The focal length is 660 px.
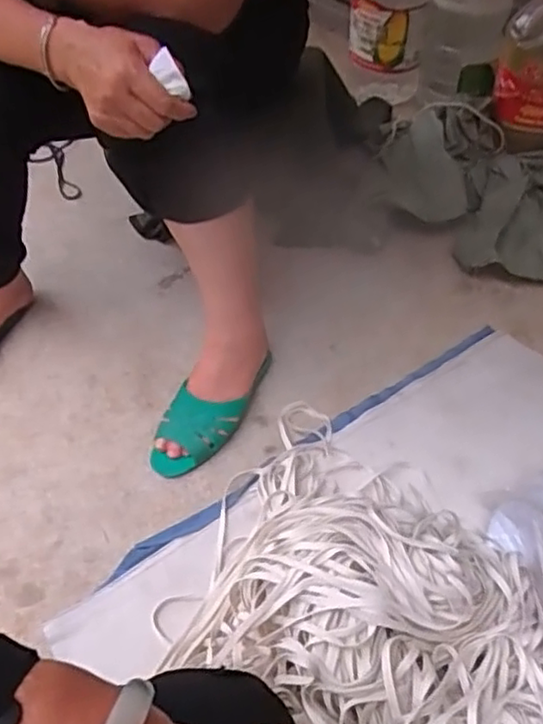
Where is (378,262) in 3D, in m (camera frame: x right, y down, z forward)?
(0.174, -0.163, 1.067)

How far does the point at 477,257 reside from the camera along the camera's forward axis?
1.048 m

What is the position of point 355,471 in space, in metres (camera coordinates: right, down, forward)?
(0.109, 0.140, 0.842)

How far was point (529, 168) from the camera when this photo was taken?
3.926 feet

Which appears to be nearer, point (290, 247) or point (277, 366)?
point (277, 366)

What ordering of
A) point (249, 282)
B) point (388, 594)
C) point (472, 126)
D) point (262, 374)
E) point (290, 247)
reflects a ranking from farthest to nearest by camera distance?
point (472, 126) > point (290, 247) > point (262, 374) > point (249, 282) > point (388, 594)

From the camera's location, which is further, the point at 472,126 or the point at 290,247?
the point at 472,126

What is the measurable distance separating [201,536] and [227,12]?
603 mm

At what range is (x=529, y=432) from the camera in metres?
0.865

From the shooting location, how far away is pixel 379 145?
47.15 inches

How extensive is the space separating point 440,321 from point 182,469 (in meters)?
0.453

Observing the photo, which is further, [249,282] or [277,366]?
[277,366]

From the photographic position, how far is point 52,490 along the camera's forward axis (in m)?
0.885

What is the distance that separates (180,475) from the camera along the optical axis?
0.882 metres

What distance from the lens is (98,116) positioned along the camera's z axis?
0.635m

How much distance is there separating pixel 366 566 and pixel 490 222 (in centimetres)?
66.2

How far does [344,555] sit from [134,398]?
440 mm

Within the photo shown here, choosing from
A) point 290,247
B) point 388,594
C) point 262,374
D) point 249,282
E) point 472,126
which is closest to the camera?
point 388,594

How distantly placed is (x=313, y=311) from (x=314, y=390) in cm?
13.5

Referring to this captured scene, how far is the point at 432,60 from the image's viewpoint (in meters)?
1.344

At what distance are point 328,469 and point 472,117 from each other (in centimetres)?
73.4

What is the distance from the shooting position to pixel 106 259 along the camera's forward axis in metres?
1.177

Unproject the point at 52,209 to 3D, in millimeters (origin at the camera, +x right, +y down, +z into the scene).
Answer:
(-415, -289, 1263)
